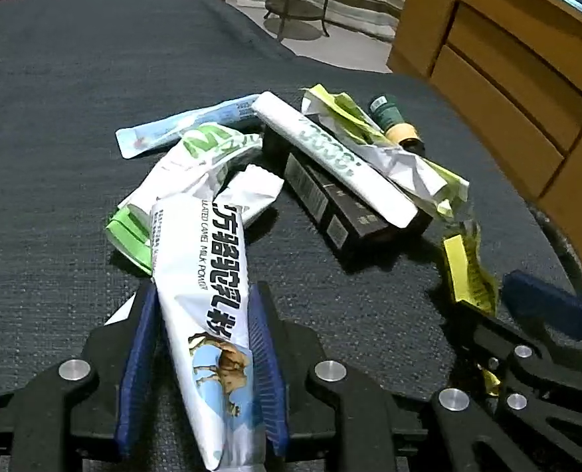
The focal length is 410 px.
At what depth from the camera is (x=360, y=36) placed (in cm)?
196.7

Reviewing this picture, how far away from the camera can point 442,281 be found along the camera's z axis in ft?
0.64

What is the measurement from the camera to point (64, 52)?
0.953 feet

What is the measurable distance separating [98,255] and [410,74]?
1729 mm

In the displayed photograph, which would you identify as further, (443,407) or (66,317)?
(66,317)

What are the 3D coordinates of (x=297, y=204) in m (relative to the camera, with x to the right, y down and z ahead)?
(0.004, -0.016, 0.207)

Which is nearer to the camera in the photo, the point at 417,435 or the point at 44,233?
the point at 417,435

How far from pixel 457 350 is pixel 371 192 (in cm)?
8.2

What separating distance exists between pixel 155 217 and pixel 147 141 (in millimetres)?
94

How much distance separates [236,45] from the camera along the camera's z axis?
375 mm

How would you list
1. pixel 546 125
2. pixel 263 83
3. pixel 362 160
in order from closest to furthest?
pixel 362 160 → pixel 263 83 → pixel 546 125

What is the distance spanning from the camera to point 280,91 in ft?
0.90

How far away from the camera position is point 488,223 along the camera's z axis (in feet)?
0.76

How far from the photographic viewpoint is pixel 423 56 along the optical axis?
1.50m

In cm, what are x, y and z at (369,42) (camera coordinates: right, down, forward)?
(44.3, -97.2, 192.9)

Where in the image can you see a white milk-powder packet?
[208, 296]

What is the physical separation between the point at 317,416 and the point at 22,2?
0.53 metres

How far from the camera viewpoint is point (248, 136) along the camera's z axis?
19.9 cm
